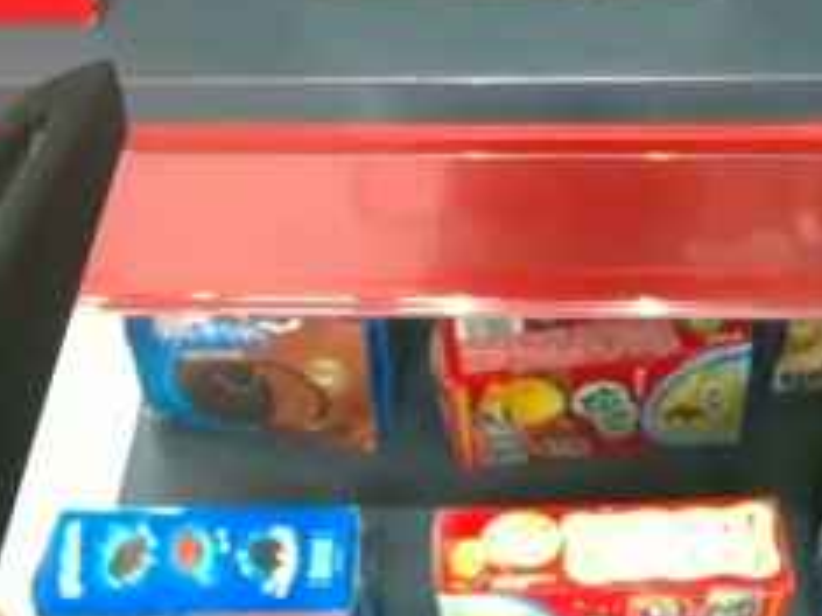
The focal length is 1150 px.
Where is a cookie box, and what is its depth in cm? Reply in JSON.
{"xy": [578, 586], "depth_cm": 47.7}
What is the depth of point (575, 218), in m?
0.218
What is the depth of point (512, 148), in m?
0.214
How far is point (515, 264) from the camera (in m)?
0.223
